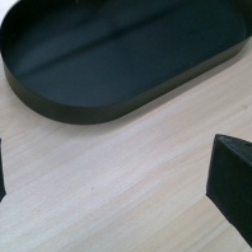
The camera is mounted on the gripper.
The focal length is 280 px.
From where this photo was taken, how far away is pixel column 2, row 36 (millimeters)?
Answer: 238 mm
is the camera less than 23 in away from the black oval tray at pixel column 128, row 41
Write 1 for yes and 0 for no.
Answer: 1
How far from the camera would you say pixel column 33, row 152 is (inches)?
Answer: 8.6 in
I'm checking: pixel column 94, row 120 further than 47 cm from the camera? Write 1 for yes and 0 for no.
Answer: 0
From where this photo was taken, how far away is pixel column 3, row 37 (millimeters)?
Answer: 242 mm
